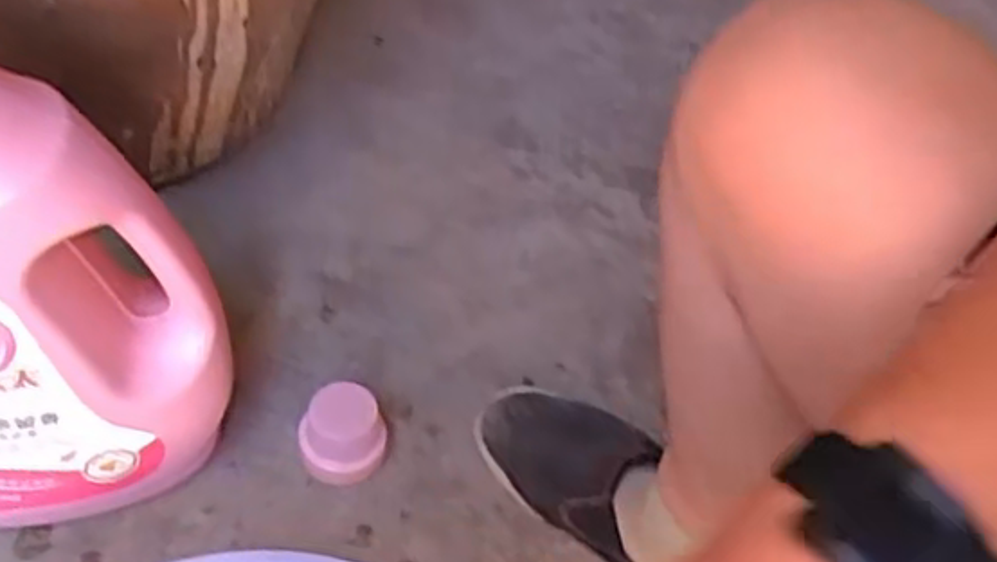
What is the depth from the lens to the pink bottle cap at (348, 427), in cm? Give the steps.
Edge pixels: (342, 381), (342, 485)
Actual span parallel to the image plane ≈ 7.3 cm
Span in the image = 485 - 381 = 104 px
Focal length ≈ 1090 px
Distance = focal length * actual span / span in the image = 1090 * 7.3 / 104 = 76.5 cm
